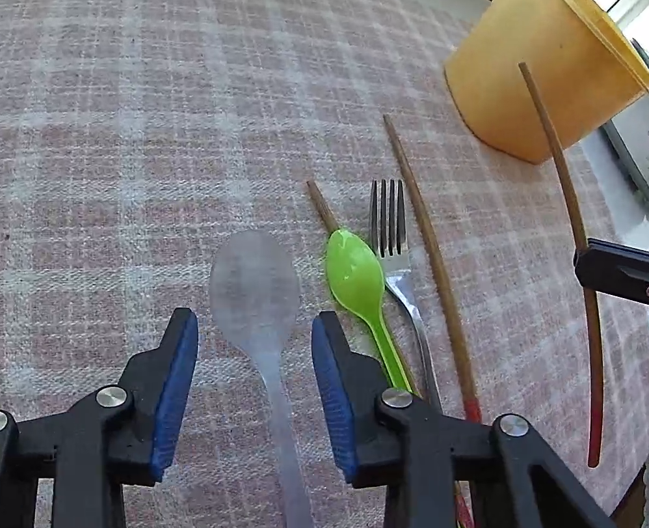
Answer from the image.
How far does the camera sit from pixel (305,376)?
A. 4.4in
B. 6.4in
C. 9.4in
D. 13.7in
B.
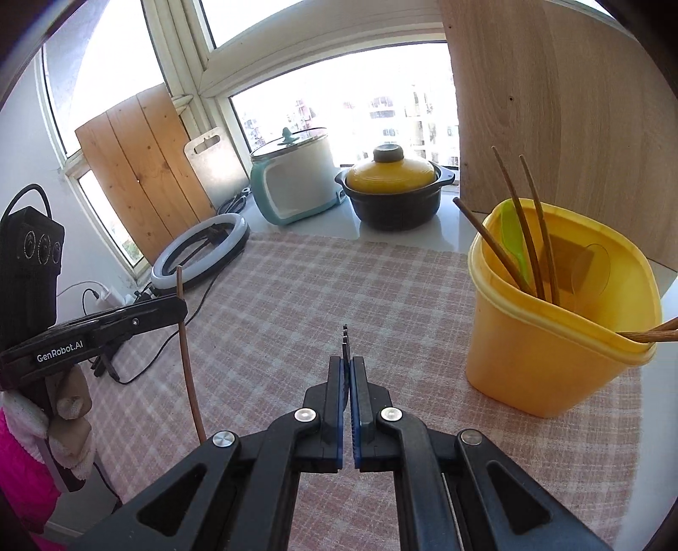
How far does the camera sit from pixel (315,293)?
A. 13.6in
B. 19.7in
A.
